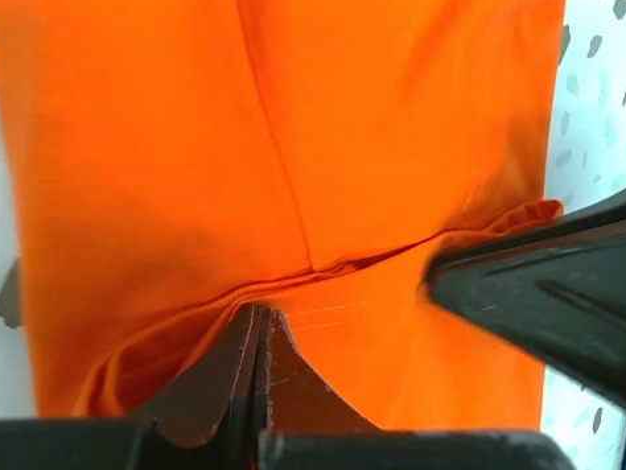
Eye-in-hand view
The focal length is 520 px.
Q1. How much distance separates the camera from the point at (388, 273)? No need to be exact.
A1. Approximately 18 cm.

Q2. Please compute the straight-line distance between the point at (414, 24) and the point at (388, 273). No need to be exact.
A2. My estimate is 8 cm.

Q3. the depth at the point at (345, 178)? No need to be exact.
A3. Somewhere near 16 cm.

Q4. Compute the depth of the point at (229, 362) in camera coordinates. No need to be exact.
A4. The depth is 10 cm.

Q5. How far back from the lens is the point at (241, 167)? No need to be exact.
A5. It's roughly 14 cm from the lens.

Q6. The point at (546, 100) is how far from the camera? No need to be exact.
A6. It's 22 cm away.

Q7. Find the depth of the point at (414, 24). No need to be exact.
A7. That's 17 cm.

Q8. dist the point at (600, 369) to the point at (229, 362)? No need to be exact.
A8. The distance is about 13 cm.

